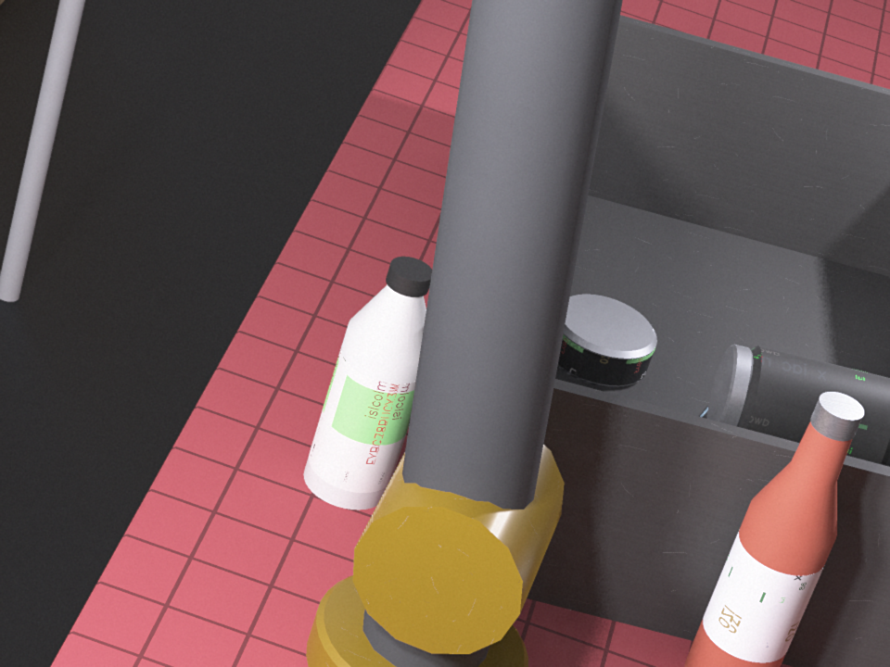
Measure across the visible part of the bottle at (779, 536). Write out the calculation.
Physical span: about 5.9 cm
Edge pixels: (742, 521), (827, 556)
Apparent span = sqrt((827 - 742)^2 + (556 - 521)^2) = 92 px
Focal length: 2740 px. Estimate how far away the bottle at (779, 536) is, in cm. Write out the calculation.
Distance = focal length * physical span / apparent span = 2740 * 5.9 / 92 = 175.7 cm
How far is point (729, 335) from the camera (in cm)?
224.1
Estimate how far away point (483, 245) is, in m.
1.56
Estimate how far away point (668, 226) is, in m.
2.37
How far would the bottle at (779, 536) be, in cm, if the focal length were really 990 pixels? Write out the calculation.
Distance = focal length * physical span / apparent span = 990 * 5.9 / 92 = 63.5 cm
